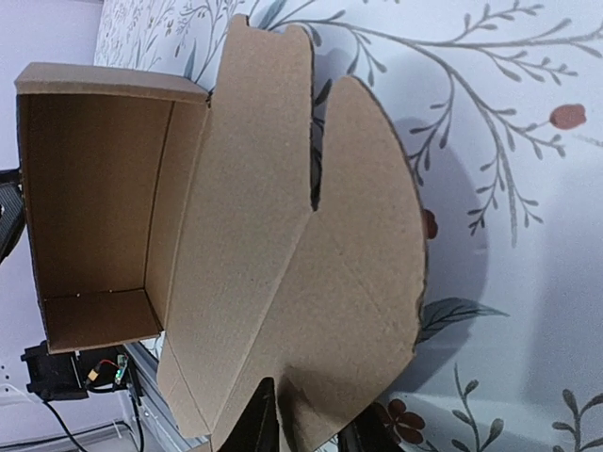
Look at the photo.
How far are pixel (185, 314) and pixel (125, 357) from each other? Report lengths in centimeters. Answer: roughly 26.6 centimeters
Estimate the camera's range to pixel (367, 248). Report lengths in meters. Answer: roughly 0.079 meters
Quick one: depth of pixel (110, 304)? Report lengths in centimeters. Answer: roughly 21.2 centimeters
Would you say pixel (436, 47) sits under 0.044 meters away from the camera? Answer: nope
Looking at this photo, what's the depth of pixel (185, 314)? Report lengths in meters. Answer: roughly 0.177 meters
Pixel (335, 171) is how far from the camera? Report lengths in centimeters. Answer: roughly 8.5 centimeters
